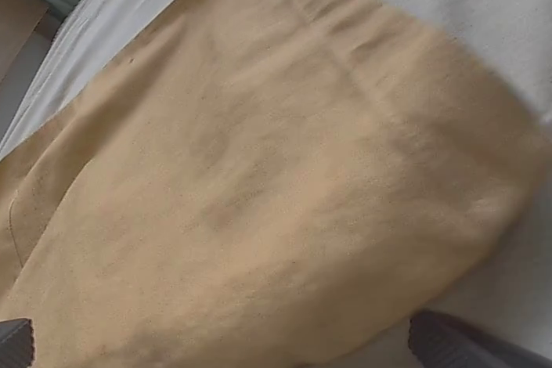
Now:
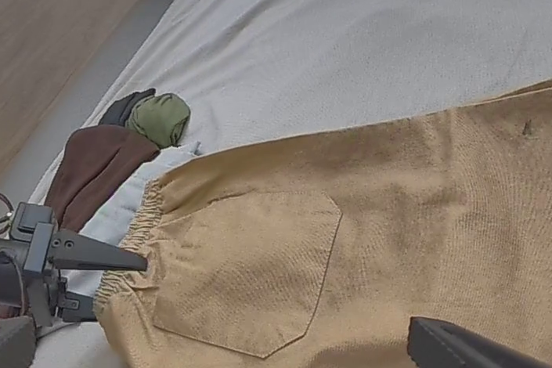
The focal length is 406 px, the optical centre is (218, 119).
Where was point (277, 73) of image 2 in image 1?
hidden
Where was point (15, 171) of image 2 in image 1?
out of view
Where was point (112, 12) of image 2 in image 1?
out of view
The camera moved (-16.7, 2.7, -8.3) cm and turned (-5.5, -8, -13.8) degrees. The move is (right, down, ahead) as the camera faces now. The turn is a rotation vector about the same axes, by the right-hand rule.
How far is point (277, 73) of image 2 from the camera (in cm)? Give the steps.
In image 1: hidden, so can't triangulate
Depth ≈ 48.5 cm
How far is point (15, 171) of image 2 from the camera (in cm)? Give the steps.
In image 1: out of view, so can't triangulate
Depth ≈ 94.8 cm
